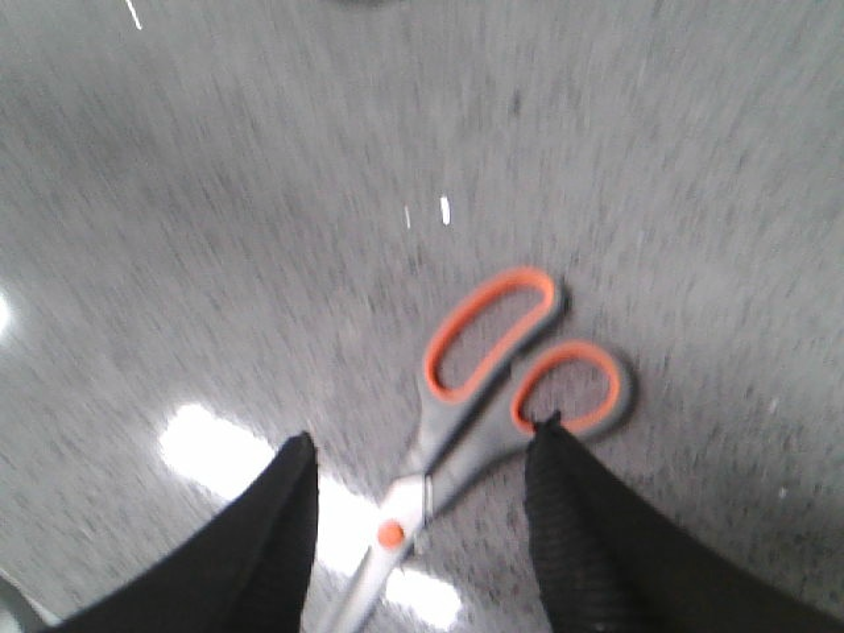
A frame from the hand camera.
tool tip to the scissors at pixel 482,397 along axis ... 130 mm.
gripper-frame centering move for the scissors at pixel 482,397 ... Right: 23 mm; down: 56 mm.
